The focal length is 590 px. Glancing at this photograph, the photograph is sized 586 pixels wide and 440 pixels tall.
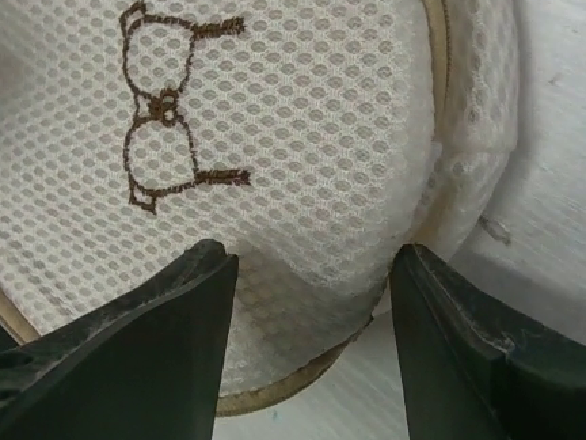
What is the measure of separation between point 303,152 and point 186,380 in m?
0.059

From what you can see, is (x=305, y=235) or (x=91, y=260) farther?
(x=91, y=260)

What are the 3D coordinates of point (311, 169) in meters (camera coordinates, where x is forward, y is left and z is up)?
(0.139, -0.005, 0.012)

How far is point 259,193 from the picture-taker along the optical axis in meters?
0.146

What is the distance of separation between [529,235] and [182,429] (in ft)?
0.315

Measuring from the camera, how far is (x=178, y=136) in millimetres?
153

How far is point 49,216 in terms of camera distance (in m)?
0.174

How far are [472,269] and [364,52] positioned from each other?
0.220 feet

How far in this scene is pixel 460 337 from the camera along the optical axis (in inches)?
3.33

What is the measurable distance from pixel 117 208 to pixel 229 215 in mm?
35

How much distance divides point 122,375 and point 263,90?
0.084m

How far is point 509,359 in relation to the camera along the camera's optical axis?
0.073 meters

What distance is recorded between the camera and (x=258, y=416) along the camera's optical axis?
0.224 m

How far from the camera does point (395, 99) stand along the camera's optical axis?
5.12 inches

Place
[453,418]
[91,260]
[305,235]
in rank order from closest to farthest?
1. [453,418]
2. [305,235]
3. [91,260]

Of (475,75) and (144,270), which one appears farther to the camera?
(144,270)

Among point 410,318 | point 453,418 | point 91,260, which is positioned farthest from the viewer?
point 91,260

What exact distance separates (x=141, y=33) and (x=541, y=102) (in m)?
0.104

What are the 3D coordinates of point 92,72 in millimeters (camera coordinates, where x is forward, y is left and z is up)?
(162, 55, 41)

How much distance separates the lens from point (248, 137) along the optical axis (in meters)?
0.145

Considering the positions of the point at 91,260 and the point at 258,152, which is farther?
the point at 91,260

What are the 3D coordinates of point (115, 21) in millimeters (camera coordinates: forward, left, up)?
(157, 47, 53)

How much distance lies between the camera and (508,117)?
0.452 feet
